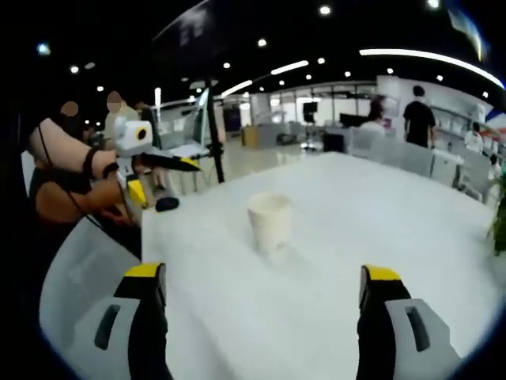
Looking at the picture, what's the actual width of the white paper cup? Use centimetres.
about 7.3 centimeters

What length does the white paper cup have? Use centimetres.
about 12.3 centimeters

